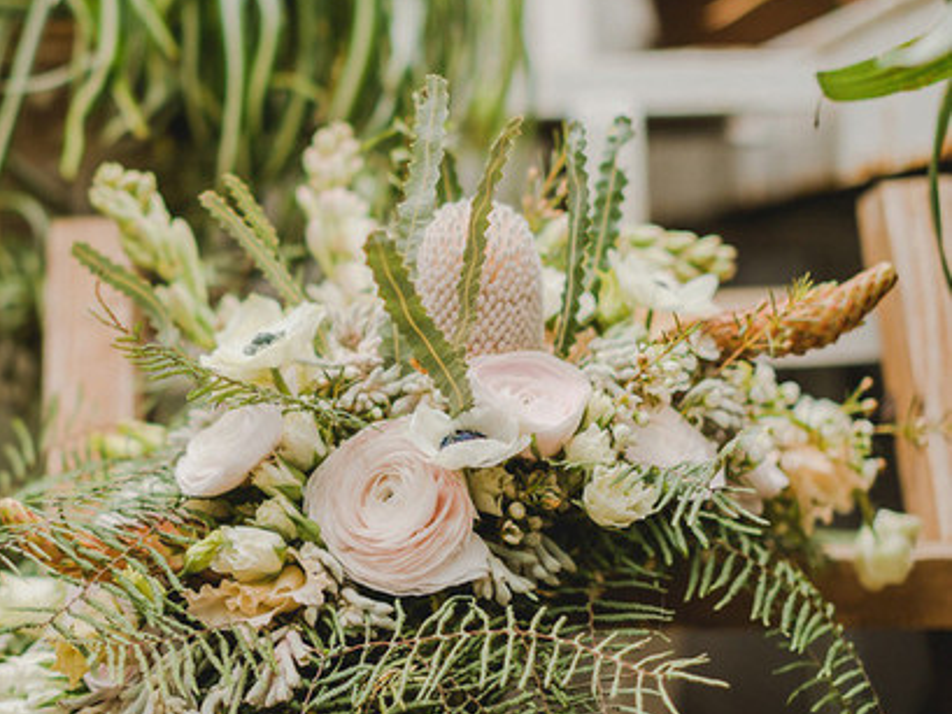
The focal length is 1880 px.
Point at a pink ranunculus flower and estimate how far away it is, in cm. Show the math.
Location: (394, 512)
Endpoints: (329, 454), (466, 582)
Span in the image = √((466 - 329)² + (582 - 454)²) = 187 px
Real span ≈ 6.9 cm
Depth = focal length · real span / span in the image = 1880 · 6.9 / 187 = 69.4 cm
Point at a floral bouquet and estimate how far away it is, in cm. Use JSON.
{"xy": [361, 580], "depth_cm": 69.5}
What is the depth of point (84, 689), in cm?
70.0
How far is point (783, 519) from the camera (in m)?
0.78
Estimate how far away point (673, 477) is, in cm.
70.9
